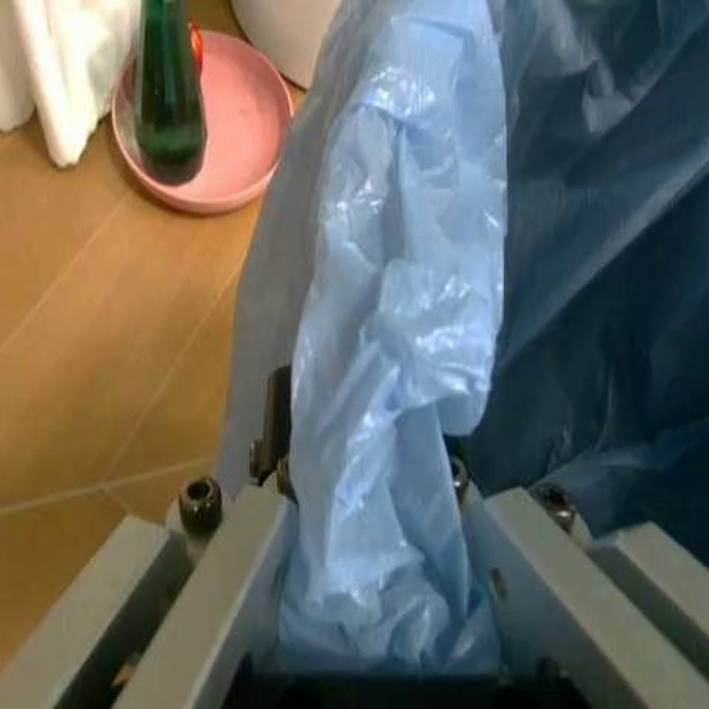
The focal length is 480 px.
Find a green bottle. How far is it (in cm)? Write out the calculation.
Pixel: (189, 124)
Endpoints: (136, 92), (200, 92)
Apparent size = 200 - 136 = 64 px
Physical size ≈ 6.3 cm
Distance from the camera = focal length · physical size / apparent size = 480 · 6.3 / 64 = 47.2 cm
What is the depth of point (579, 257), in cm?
19.5
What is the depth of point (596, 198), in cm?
18.3
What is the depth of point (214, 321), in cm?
50.9
